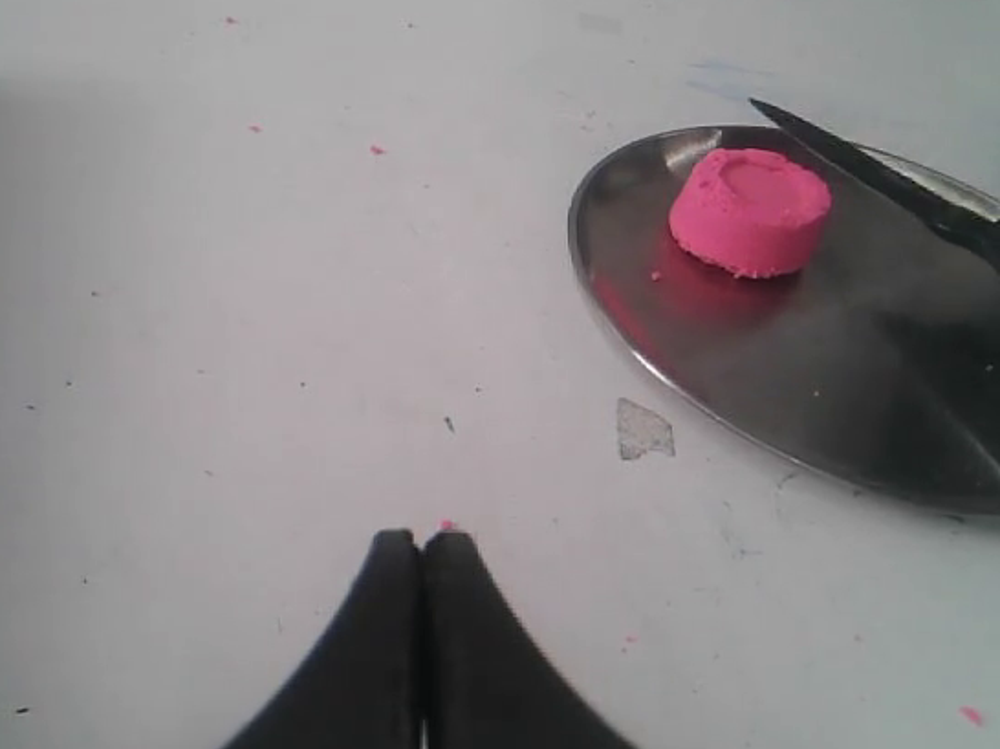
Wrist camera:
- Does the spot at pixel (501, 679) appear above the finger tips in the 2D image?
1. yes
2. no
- 2
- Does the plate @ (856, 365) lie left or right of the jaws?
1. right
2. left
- 1
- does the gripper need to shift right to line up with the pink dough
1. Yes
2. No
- 1
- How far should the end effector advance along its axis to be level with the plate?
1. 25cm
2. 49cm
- 1
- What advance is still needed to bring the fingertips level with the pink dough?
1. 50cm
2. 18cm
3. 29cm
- 3
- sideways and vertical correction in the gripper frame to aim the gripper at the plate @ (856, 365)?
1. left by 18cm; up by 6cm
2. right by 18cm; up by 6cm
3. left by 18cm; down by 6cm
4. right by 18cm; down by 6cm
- 4
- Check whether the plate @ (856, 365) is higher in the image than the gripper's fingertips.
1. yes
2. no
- 1
